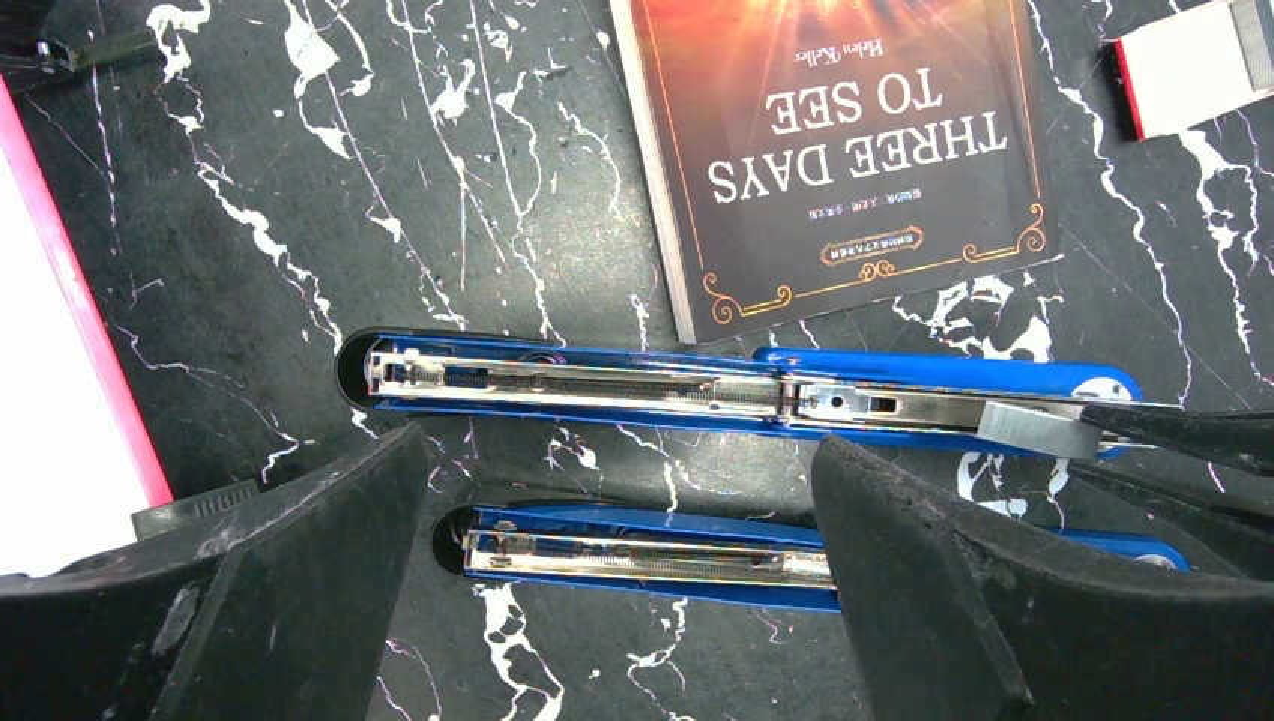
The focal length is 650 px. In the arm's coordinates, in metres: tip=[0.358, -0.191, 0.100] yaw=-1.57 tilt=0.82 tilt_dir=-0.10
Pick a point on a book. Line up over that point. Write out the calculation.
Book: at (842, 138)
Going straight down, the gripper lands at: (596, 411)
Gap right in the picture ≈ 0.085 m
Gap up in the picture ≈ 0.091 m
Picture right, in the arm's axes = (cos(yaw), sin(yaw)) = (cos(-1.57), sin(-1.57)) = (0.001, -1.000)
Picture up, in the arm's axes = (-sin(yaw), cos(yaw)) = (1.000, 0.001)
Move = gap right · picture right + gap up · picture up = 0.085 · (0.001, -1.000) + 0.091 · (1.000, 0.001) = (0.091, -0.085) m
Target = tip + move = (0.358, -0.191) + (0.091, -0.085) = (0.449, -0.276) m
Distance to move = √(0.091² + (-0.085)²) = 0.125 m
Lined up before moving (within 0.02 m)? 0.125 ≥ 0.02, so no
